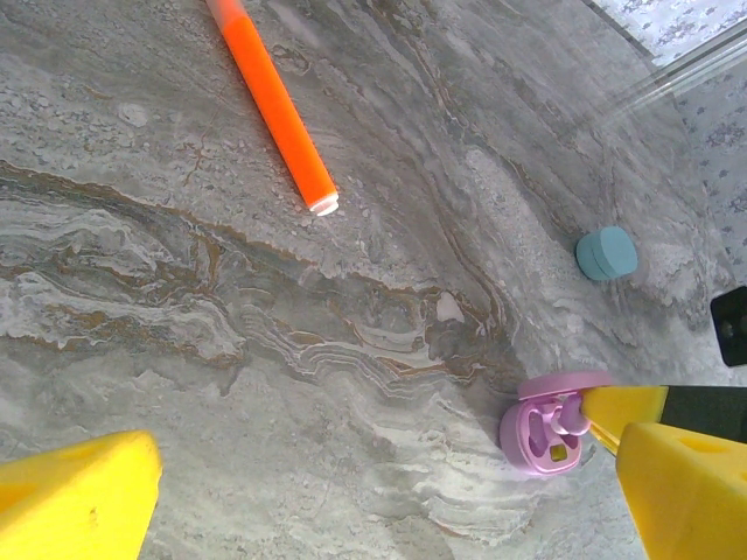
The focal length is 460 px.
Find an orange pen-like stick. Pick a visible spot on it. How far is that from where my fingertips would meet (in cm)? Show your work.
Where the fingertips would meet: at (385, 452), depth ≈ 9.3 cm
Orange pen-like stick: at (271, 96), depth ≈ 21.3 cm
Forward = object depth - fingertip depth = 21.3 - 9.3 = 12.0 cm
Right of the fingertips ≈ -5.2 cm
Down from the fingertips ≈ -12.1 cm
Distance = √(forward² + right² + down²) = √(12.0² + (-5.2)² + (-12.1)²) = 17.8 cm
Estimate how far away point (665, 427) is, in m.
0.085
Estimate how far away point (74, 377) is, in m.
0.146
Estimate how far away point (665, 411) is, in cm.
20.9
